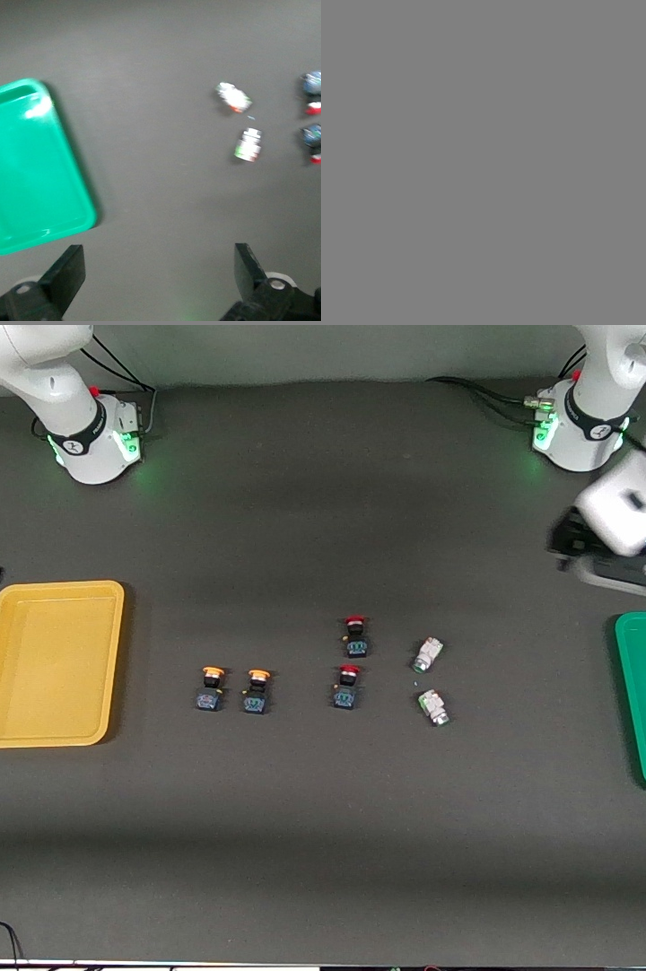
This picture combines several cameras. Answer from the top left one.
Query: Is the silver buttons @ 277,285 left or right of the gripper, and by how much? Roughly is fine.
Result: 51 mm to the right.
